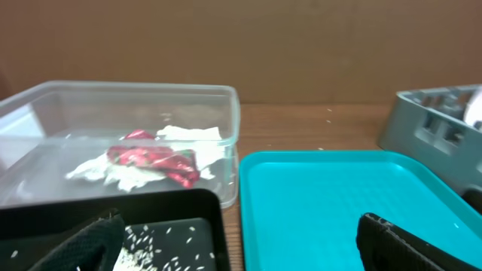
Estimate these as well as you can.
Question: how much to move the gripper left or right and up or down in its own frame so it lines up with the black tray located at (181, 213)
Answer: Left 0.071 m, down 0.141 m.

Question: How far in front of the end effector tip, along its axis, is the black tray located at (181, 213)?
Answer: 0.152 m.

